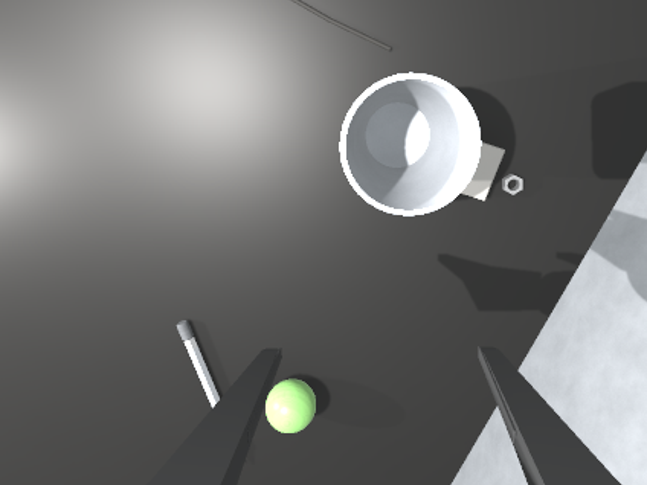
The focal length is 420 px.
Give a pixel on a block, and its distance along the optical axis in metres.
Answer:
(484, 171), 0.282 metres

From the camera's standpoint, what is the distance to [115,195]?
329 mm

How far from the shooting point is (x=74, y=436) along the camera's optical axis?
1.324 ft

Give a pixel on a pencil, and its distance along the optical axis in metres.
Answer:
(197, 362), 0.359 metres

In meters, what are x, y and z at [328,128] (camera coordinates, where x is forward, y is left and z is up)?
(0.298, -0.005, 0.081)

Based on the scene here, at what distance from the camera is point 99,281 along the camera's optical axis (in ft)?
1.157

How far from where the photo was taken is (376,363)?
35.5 centimetres

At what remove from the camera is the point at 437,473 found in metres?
0.386

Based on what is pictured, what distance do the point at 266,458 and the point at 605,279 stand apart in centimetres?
68.7

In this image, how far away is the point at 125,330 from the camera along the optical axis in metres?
0.365

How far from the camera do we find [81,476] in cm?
41.7

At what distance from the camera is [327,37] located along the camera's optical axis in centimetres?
27.9

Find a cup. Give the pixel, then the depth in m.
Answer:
[409, 144], 0.292 m

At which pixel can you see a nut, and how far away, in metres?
(518, 183), 0.294 metres

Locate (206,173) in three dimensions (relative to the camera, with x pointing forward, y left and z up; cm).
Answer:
(31.7, 8.3, 5.2)

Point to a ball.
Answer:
[290,406]
